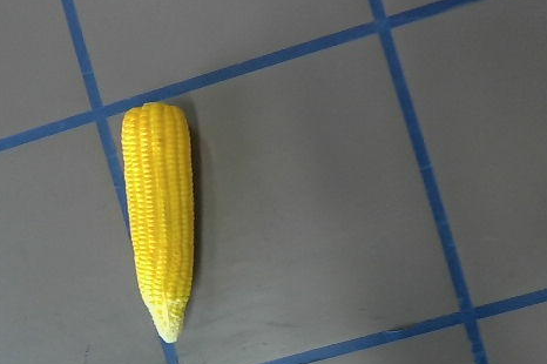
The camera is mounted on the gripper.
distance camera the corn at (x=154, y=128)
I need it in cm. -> 39.7 centimeters
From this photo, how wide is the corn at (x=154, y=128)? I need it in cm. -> 4.7 centimeters
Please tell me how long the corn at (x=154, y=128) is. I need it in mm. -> 183 millimeters
